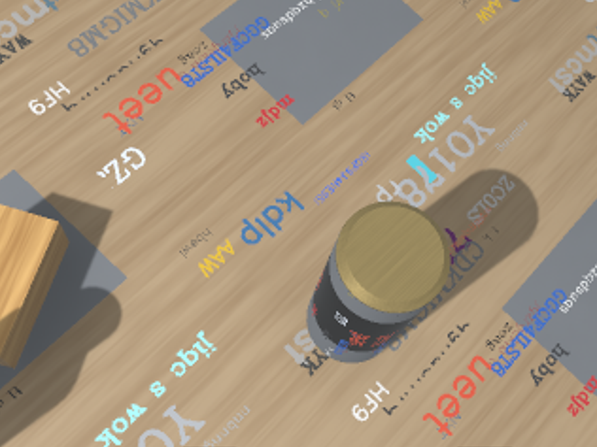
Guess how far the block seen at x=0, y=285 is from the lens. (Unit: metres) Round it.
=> I'd say 0.45 m.
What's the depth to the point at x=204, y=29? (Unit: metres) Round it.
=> Somewhere near 0.55 m.
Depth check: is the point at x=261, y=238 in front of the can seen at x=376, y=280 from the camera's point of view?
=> No
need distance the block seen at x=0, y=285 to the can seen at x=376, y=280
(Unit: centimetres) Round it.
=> ~20 cm
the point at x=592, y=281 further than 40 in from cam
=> No
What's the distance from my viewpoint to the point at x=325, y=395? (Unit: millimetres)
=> The camera is 480 mm from the point at x=325, y=395.
